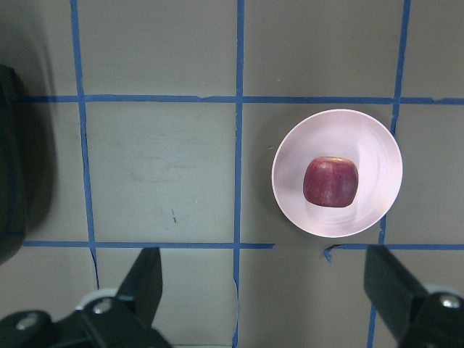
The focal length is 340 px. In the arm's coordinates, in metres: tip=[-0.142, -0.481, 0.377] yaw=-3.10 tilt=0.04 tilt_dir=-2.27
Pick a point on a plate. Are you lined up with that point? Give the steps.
Plate: pixel (365, 141)
Spot straight below the gripper: (245, 155)
Gap right in the picture ≈ 0.181 m
Gap up in the picture ≈ 0.018 m
Picture right, in the arm's axes = (cos(yaw), sin(yaw)) = (cos(-3.10), sin(-3.10)) = (-0.999, -0.042)
Picture up, in the arm's axes = (-sin(yaw), cos(yaw)) = (0.042, -0.999)
Move = gap right × picture right + gap up × picture up = 0.181 × (-0.999, -0.042) + 0.018 × (0.042, -0.999) = (-0.180, -0.026) m
Target = tip + move = (-0.142, -0.481) + (-0.180, -0.026) = (-0.322, -0.507) m
Length of the move = √((-0.180)² + (-0.026)²) = 0.182 m
Lined up (within 0.02 m)? 0.182 ≥ 0.02, so no
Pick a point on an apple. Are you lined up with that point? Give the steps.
Apple: pixel (330, 181)
Spot straight below the gripper: (245, 155)
Gap right in the picture ≈ 0.113 m
Gap up in the picture ≈ -0.029 m
Picture right, in the arm's axes = (cos(yaw), sin(yaw)) = (cos(-3.10), sin(-3.10)) = (-0.999, -0.042)
Picture up, in the arm's axes = (-sin(yaw), cos(yaw)) = (0.042, -0.999)
Move = gap right × picture right + gap up × picture up = 0.113 × (-0.999, -0.042) + (-0.029) × (0.042, -0.999) = (-0.114, 0.024) m
Target = tip + move = (-0.142, -0.481) + (-0.114, 0.024) = (-0.256, -0.457) m
Length of the move = √((-0.114)² + 0.024²) = 0.116 m
Lined up (within 0.02 m)? 0.116 ≥ 0.02, so no
